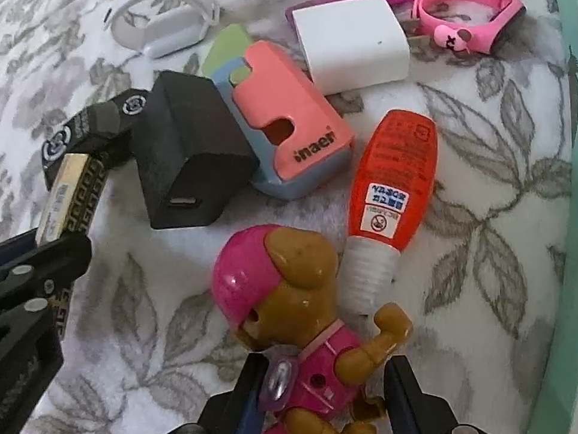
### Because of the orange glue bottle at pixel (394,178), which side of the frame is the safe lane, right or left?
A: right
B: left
B

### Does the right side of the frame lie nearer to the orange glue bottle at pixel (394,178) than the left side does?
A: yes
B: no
A

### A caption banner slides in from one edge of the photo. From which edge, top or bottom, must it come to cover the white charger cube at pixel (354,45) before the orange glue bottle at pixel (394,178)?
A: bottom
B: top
B

